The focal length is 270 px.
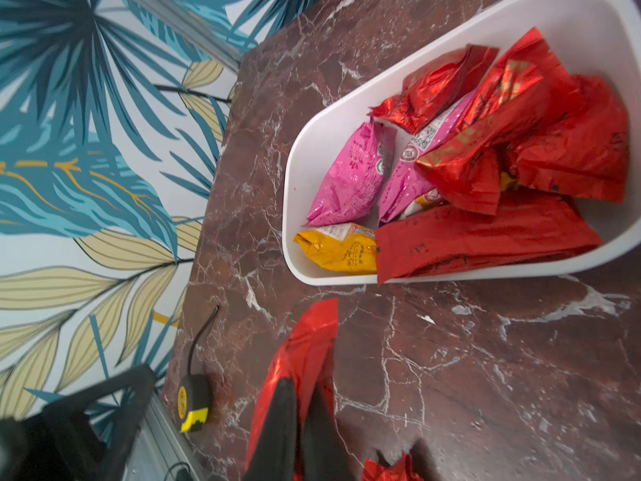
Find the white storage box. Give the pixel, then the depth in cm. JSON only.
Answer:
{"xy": [292, 174], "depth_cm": 29.4}

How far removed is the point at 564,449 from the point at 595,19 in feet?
0.748

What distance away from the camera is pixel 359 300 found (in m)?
0.282

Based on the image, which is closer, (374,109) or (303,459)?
(303,459)

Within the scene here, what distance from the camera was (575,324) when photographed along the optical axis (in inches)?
7.27

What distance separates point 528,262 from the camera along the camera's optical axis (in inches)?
6.06

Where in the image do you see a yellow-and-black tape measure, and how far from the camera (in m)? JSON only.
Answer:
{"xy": [194, 402], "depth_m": 0.385}

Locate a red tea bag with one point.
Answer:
(304, 346)

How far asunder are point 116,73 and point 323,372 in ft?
2.084

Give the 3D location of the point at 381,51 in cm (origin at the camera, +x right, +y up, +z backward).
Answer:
(7.1, 21.1, -32.8)

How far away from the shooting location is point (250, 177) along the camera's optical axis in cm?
46.3

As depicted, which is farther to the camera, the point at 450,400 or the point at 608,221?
the point at 450,400

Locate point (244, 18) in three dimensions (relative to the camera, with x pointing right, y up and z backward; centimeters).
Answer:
(-15.4, 41.2, -51.8)

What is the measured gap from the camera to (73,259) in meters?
0.444

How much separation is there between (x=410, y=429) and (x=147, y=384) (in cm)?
20.2

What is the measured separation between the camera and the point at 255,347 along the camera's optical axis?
370 mm

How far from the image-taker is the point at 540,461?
0.182 m

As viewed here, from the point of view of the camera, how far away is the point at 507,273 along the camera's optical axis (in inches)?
6.10

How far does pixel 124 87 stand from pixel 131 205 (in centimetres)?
21.0
